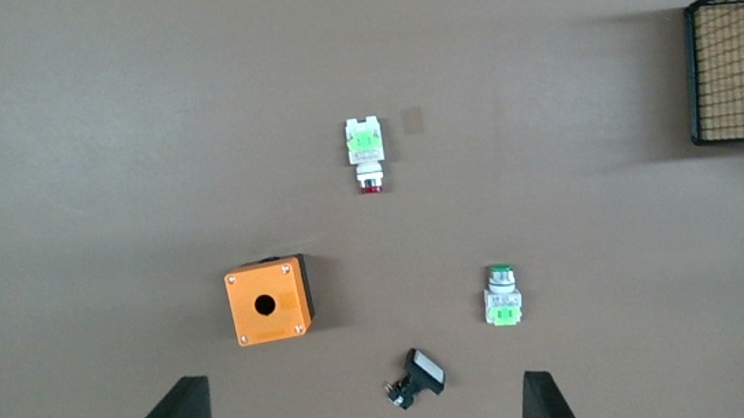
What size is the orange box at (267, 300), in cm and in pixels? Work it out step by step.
Actual size ≈ 8.1 cm
Edges: (231, 308), (309, 292)
Size in pixels = sqrt((309 - 231)^2 + (308 - 292)^2) = 80 px
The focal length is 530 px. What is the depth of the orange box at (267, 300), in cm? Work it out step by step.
Depth = focal length * actual size / size in pixels = 530 * 8.1 / 80 = 53.7 cm
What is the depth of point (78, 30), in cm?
59.1
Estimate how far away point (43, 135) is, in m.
0.60
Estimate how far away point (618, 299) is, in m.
0.61
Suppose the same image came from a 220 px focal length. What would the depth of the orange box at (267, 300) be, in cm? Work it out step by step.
Depth = focal length * actual size / size in pixels = 220 * 8.1 / 80 = 22.3 cm
